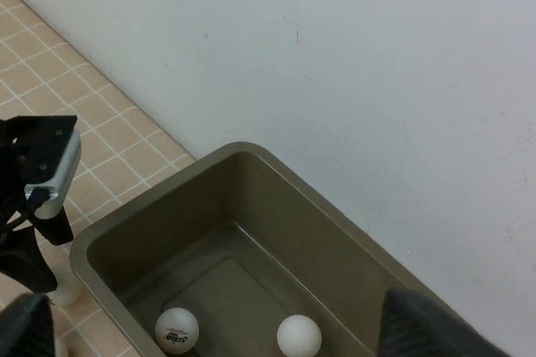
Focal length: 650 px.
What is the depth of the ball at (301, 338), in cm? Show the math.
Actual size ≈ 4.0 cm
Edges: (276, 338), (321, 338)
Size in pixels = 321 - 276 = 45 px
Depth = focal length * actual size / size in pixels = 650 * 4.0 / 45 = 57.8 cm
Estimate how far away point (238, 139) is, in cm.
68.1
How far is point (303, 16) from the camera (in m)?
0.530
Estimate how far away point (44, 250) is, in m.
0.652
